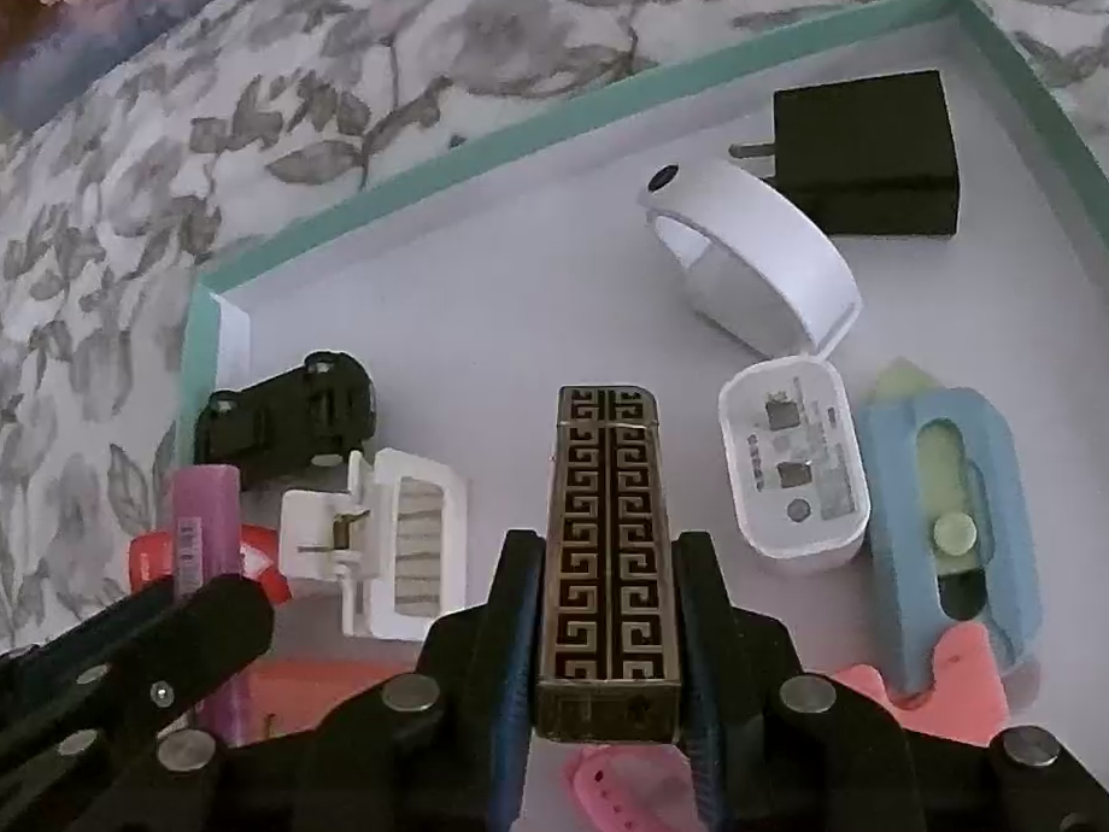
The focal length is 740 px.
Does the width of the patterned lighter exceed 3.7 cm? Answer yes or no.
no

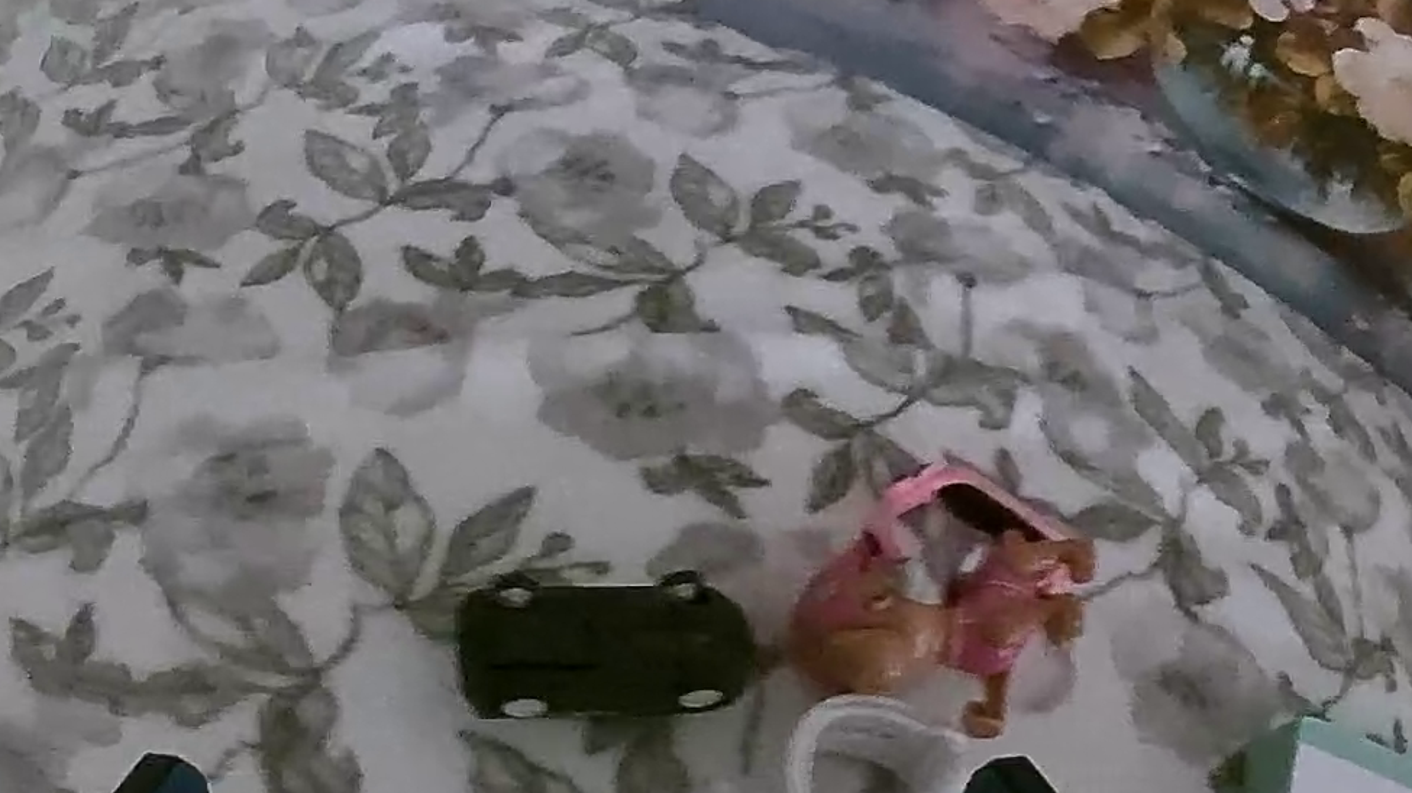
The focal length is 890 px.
Does the width of the black toy car exceed 2.2 cm? Answer yes or no.
yes

